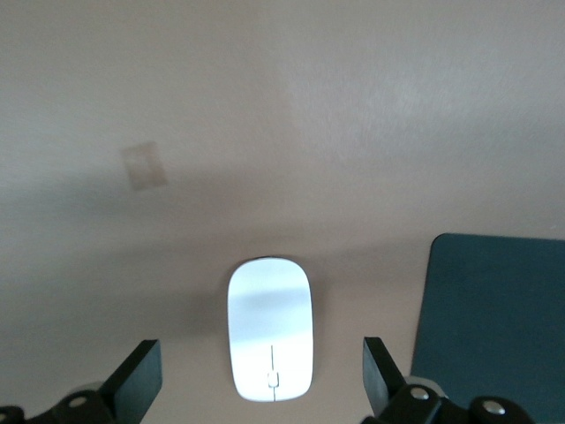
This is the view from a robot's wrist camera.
How wide does the mouse @ 269,329 measure in inches?

2.3

Looking at this photo, what's the depth of the mouse @ 269,329 in inches?

9.4

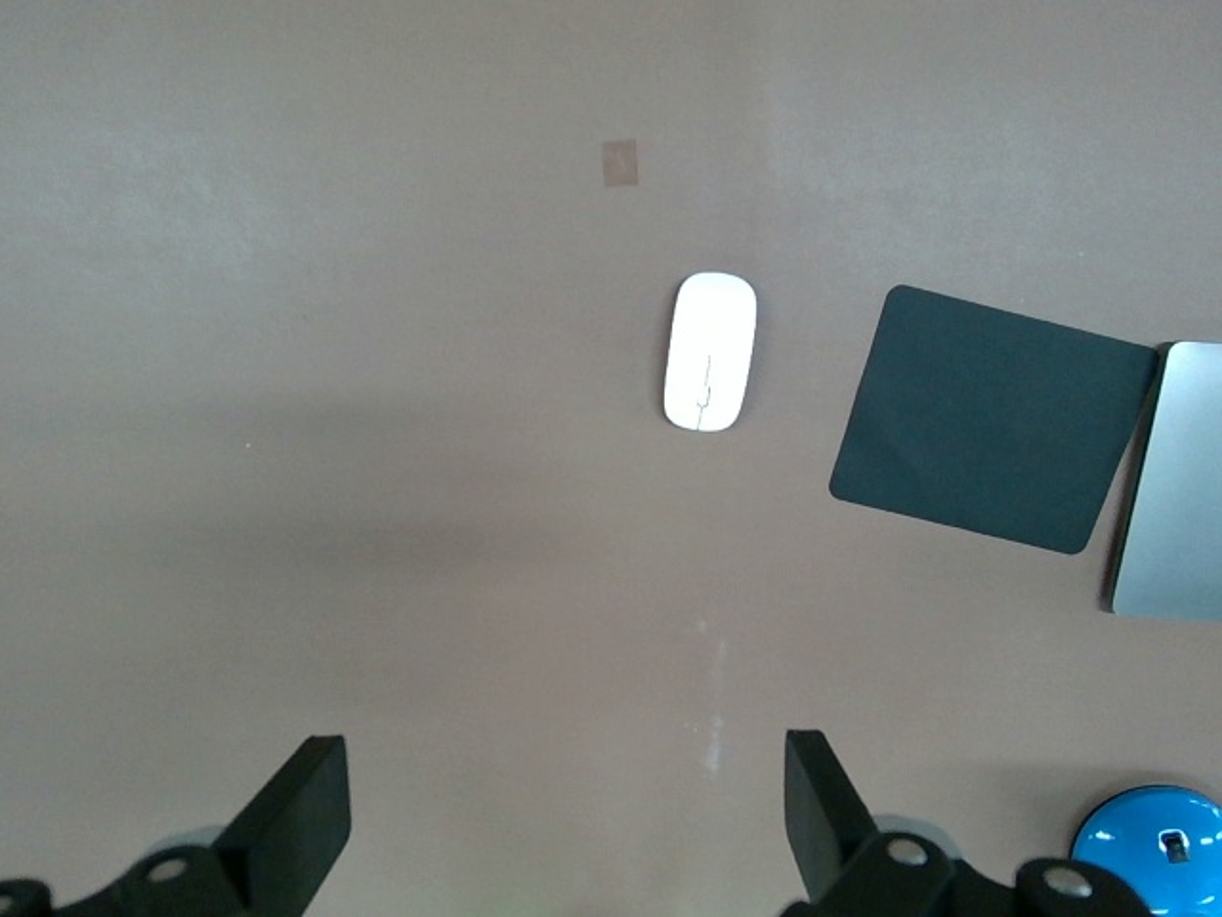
Looking at this photo, what's the depth of the mouse @ 711,350 in inches?

20.6

